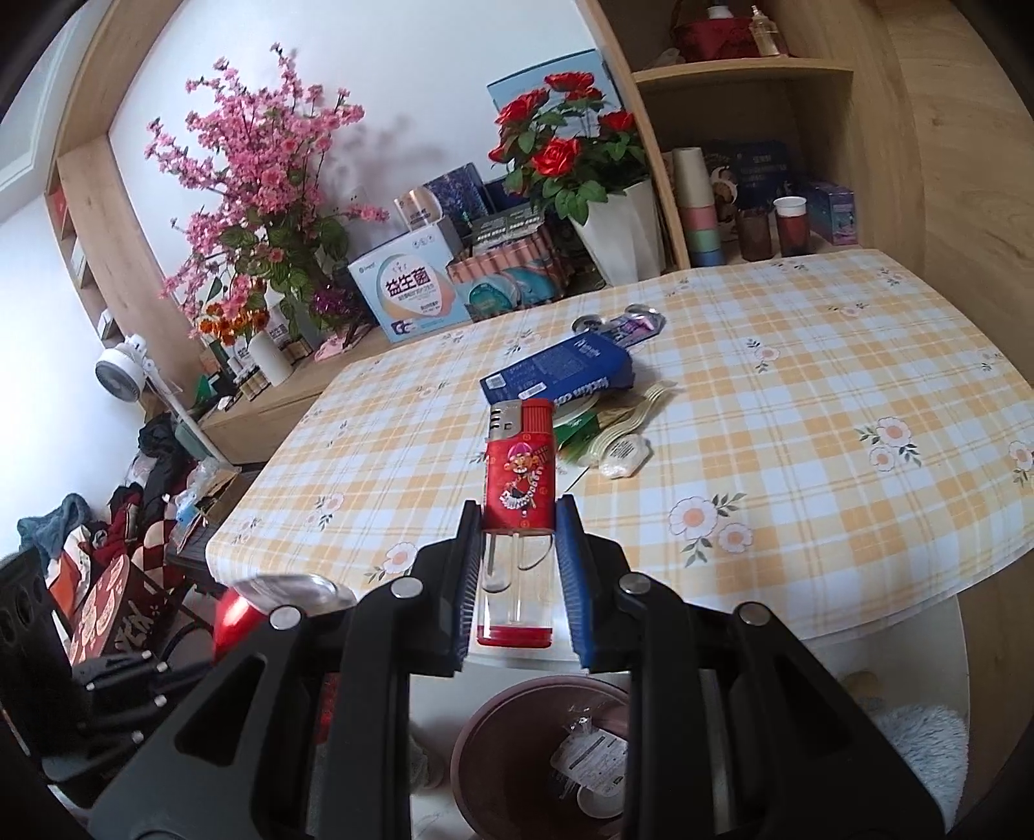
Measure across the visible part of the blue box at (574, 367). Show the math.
Actual size ≈ 16.8 cm
Opposite edges: (482, 391), (630, 354)
Apparent size = √((630 − 482)² + (391 − 354)²) = 153 px
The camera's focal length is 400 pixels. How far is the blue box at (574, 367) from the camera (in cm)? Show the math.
Depth = focal length × actual size ÷ apparent size = 400 × 16.8 ÷ 153 = 43.9 cm
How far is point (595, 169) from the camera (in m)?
0.557
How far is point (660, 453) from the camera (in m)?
0.343
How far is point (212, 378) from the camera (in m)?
1.416
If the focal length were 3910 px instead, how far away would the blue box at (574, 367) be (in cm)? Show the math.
Depth = focal length × actual size ÷ apparent size = 3910 × 16.8 ÷ 153 = 429.3 cm
